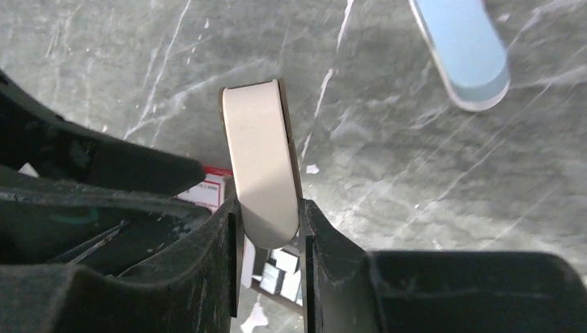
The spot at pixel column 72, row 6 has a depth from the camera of thirty-one centimetres.
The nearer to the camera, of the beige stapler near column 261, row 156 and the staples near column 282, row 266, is the beige stapler.
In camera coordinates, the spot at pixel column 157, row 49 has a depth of twenty-seven centimetres.
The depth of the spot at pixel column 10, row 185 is twelve centimetres.
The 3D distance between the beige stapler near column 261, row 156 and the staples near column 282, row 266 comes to twelve centimetres.
